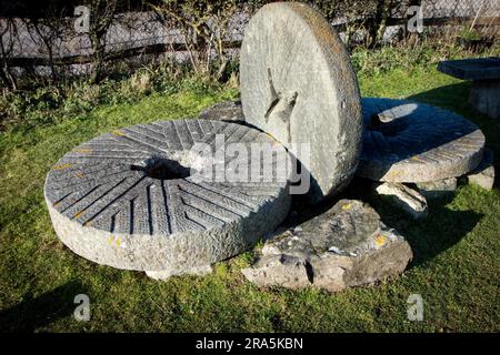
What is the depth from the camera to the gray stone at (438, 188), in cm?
383.8
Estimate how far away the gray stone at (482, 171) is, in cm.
405.9
